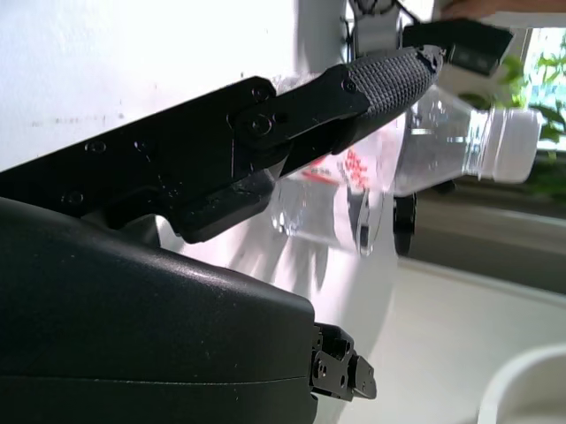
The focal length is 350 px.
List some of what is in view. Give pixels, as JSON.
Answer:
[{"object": "bottle", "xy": [416, 154]}]

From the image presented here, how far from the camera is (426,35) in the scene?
30.7cm

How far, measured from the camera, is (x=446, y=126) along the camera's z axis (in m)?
0.154
